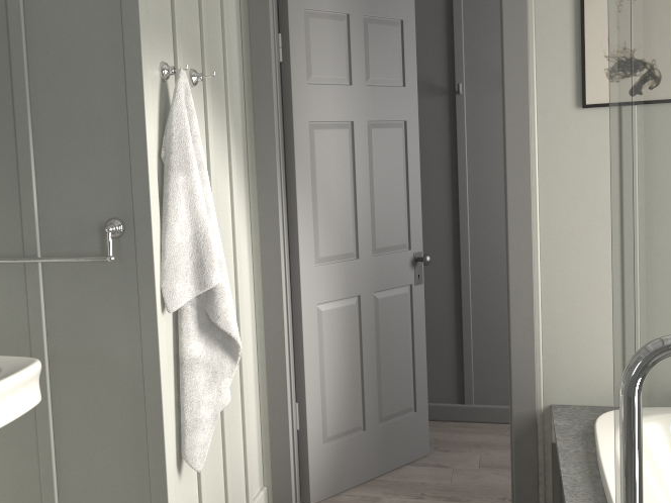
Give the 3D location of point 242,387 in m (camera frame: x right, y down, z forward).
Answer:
(-0.35, 0.50, 3.30)

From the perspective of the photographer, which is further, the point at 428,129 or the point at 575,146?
the point at 428,129

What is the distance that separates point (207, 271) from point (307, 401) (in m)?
1.16

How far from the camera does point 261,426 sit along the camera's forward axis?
140 inches

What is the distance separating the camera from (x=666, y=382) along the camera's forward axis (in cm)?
107

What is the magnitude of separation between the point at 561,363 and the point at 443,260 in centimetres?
142

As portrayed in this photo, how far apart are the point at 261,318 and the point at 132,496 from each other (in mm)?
1079

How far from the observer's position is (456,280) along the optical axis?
468cm

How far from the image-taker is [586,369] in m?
3.32

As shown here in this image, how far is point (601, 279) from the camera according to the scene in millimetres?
3275

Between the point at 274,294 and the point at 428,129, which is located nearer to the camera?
the point at 274,294

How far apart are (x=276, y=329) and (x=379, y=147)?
93 cm

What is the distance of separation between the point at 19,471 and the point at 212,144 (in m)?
1.23

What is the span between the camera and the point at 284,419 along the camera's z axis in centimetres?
353

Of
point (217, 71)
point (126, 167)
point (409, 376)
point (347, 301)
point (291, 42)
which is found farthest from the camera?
point (409, 376)

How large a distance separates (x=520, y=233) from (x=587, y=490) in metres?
1.04

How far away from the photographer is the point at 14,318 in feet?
8.53

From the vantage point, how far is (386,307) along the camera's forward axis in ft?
12.9

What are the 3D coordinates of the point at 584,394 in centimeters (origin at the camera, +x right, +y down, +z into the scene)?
(88, 51, 333)

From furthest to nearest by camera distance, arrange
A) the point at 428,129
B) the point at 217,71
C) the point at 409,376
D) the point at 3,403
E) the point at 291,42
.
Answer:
the point at 428,129 → the point at 409,376 → the point at 291,42 → the point at 217,71 → the point at 3,403

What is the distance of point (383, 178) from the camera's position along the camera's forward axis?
3.89m

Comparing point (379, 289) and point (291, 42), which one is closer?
point (291, 42)

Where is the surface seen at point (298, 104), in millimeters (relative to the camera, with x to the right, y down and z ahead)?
(-143, -571, 3471)
